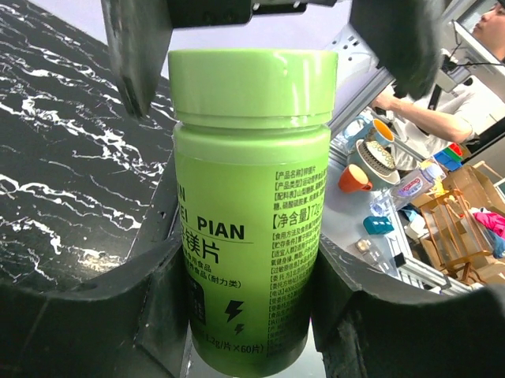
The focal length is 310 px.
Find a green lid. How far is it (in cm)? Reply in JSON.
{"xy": [272, 88], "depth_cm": 7.2}
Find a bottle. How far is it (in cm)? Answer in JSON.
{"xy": [251, 134], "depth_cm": 7.7}
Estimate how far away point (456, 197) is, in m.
2.631
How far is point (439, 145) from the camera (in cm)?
130.6
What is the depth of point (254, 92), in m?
0.072
